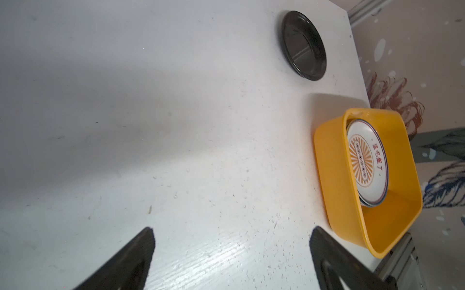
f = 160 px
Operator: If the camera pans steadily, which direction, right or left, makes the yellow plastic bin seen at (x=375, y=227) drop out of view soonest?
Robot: Left
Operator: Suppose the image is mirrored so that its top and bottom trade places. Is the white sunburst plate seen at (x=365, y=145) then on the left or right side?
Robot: Right
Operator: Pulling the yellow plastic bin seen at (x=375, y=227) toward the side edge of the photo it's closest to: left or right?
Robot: Right
